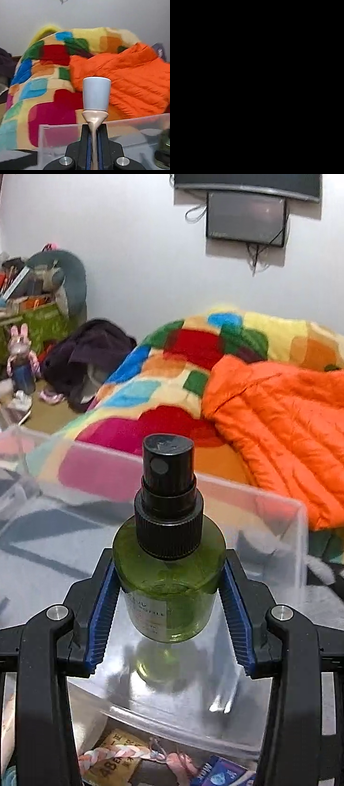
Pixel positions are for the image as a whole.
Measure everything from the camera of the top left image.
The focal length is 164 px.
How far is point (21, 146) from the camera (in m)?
0.403
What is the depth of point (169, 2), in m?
1.658
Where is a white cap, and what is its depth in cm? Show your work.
Position in the image: (96, 93)
Endpoints: (95, 110), (97, 76)
Span in pixels = sqrt((97 - 95)^2 + (110 - 76)^2) = 34 px
True span: about 2.5 cm
Distance from the camera = focal length * true span / span in pixels = 164 * 2.5 / 34 = 12.1 cm
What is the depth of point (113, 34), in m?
0.918
